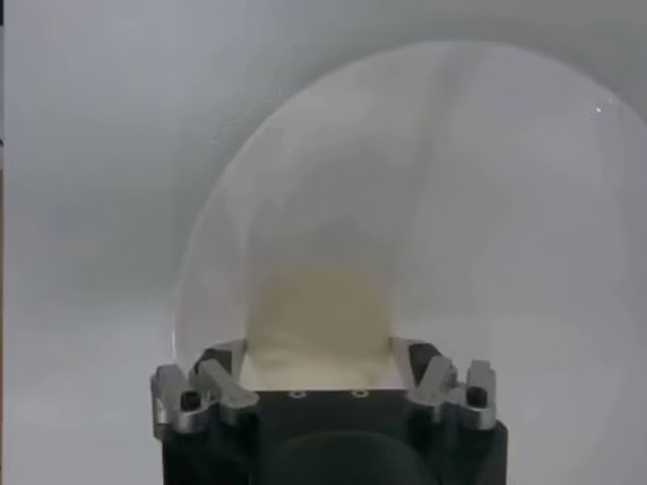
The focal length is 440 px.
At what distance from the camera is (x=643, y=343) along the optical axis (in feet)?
0.927

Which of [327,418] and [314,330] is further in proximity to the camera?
[314,330]

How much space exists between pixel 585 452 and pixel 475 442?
19.1cm

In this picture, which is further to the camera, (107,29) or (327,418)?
(107,29)

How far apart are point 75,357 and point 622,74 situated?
0.360 meters

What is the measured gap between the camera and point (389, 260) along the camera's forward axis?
252mm

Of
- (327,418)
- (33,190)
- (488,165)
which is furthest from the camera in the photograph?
(488,165)

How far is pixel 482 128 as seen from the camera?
0.817 ft

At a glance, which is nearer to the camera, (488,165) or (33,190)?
(33,190)

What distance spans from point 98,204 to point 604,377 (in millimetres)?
318

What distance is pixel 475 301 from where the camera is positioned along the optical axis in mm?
262

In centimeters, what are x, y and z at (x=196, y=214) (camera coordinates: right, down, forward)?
(-7.0, -1.5, 23.7)

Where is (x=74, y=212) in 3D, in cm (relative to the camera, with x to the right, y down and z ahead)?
(-13.4, -1.6, 22.6)

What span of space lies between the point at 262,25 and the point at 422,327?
0.192 m

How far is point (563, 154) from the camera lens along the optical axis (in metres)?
0.257

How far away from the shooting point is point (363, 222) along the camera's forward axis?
0.247 metres

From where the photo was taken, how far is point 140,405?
238mm

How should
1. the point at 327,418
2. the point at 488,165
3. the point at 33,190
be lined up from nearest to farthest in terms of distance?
1. the point at 327,418
2. the point at 33,190
3. the point at 488,165

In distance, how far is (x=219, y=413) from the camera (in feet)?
0.494

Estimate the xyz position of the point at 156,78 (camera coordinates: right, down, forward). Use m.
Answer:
(-0.090, -0.088, 0.229)

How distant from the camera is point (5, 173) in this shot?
0.220 m

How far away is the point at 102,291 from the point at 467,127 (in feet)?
0.724

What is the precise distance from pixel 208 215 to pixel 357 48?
12.5 centimetres
